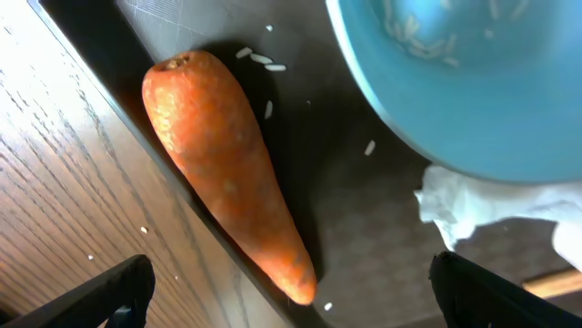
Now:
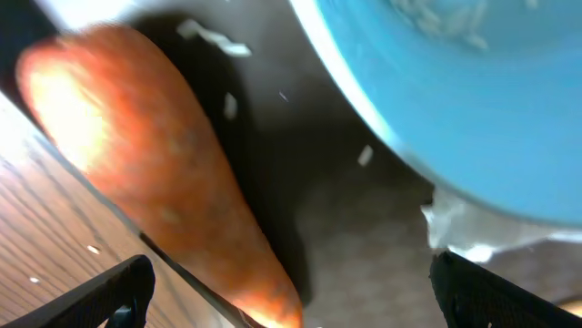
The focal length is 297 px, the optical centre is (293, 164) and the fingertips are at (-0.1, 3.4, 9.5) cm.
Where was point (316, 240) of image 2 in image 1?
[328, 220]
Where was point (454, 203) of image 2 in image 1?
[438, 185]
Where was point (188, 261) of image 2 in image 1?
[237, 226]
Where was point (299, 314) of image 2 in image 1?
[314, 285]
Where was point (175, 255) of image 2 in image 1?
[229, 220]
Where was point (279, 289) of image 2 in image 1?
[301, 256]
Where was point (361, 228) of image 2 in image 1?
[365, 209]
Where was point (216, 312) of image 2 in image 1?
[242, 285]
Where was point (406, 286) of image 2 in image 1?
[403, 263]
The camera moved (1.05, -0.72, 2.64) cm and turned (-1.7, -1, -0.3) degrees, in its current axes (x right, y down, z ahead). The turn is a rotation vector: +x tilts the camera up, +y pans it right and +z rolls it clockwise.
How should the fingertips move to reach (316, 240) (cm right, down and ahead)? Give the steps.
In image 1: (328, 220)
Lens distortion: small
With the camera's turn undone = (328, 220) rotated by (1.7, 1, 0.3) degrees = (333, 211)
Shift in y = 211 − 240 = -29 px
Pixels from centre = 211 − 164 = 47 px
Depth = (focal length × move down − pixels from centre × move ahead) / shift = (297 × (-0.72) − 47 × 2.64) / (-29) = (-213.84 − 124.08) / (-29) = -337.92 / (-29) = 11.7 cm
Right of the camera = (x − centre x) × depth / focal length = (316 − 293) × 11.7 / 297 = 0.9 cm
Down from the camera = (y − centre y) × depth / focal length = (240 − 164) × 11.7 / 297 = 3.0 cm
From the fingertips = (right, down, depth) − fingertips = (0.9, 3.0, 11.7) − (-0.1, 3.4, 9.5) = (1.0, -0.4, 2.2) cm
Would the fingertips close on that exact spot? no
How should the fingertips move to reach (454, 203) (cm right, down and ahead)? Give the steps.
In image 1: (438, 185)
Lens distortion: small
With the camera's turn undone = (438, 185) rotated by (1.7, 1, 0.3) degrees = (444, 177)
Shift in y = 177 − 203 = -26 px
Pixels from centre = 177 − 164 = 13 px
Depth = (focal length × move down − pixels from centre × move ahead) / shift = (297 × (-0.72) − 13 × 2.64) / (-26) = (-213.84 − 34.32) / (-26) = -248.16 / (-26) = 9.5 cm
Right of the camera = (x − centre x) × depth / focal length = (454 − 293) × 9.5 / 297 = 5.1 cm
Down from the camera = (y − centre y) × depth / focal length = (203 − 164) × 9.5 / 297 = 1.2 cm
From the fingertips = (right, down, depth) − fingertips = (5.1, 1.2, 9.5) − (-0.1, 3.4, 9.5) = (5.2, -2.2, 0.0) cm
Would the fingertips close on that exact spot? no
